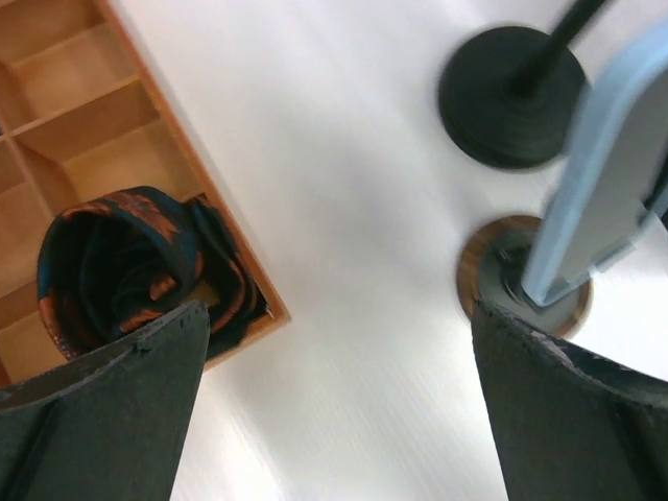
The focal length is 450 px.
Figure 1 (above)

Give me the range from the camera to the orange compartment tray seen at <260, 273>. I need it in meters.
That's 0.253 m.
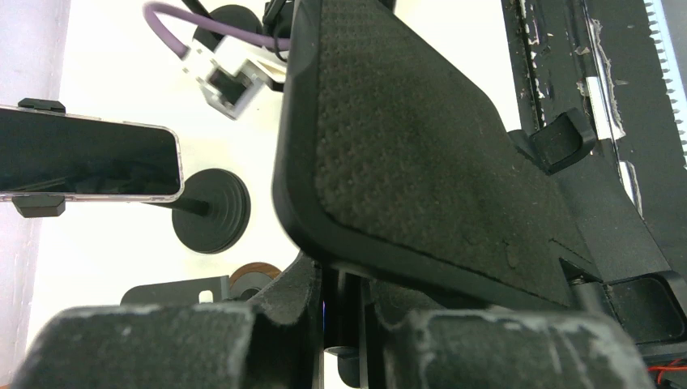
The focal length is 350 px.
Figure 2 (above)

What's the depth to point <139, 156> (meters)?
Roughly 0.305 m.
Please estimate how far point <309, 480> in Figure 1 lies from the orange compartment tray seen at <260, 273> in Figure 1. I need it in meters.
About 0.134 m, straight-line.
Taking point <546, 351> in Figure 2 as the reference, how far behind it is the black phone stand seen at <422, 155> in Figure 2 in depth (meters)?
It's 0.030 m farther away.
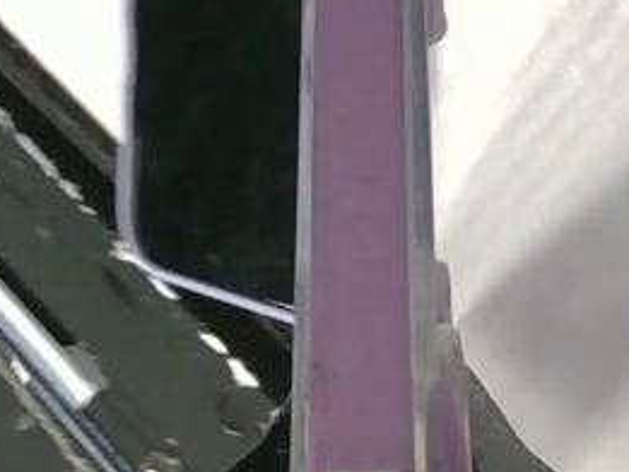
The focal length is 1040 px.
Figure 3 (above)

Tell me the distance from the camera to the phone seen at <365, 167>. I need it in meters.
Its depth is about 0.084 m.
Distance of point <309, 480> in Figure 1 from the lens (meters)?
Point <309, 480> in Figure 1 sits about 0.278 m away.
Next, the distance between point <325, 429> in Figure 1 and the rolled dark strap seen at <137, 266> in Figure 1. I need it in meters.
roughly 0.154 m
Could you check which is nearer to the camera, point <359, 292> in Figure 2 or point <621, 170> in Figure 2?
Point <359, 292> in Figure 2 is in front.
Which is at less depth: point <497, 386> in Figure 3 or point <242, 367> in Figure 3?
Pretty sure it's point <497, 386> in Figure 3.
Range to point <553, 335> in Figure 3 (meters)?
About 0.221 m.
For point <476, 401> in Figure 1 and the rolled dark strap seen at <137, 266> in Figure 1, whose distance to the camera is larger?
It would be point <476, 401> in Figure 1.
